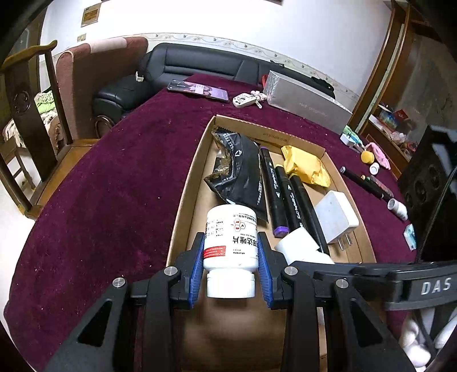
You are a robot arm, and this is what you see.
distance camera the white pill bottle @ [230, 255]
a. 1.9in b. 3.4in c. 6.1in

b

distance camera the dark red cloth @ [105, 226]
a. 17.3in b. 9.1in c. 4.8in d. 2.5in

c

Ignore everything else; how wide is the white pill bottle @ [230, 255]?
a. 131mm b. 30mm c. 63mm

b

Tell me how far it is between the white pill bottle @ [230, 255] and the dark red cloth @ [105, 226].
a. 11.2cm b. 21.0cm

a

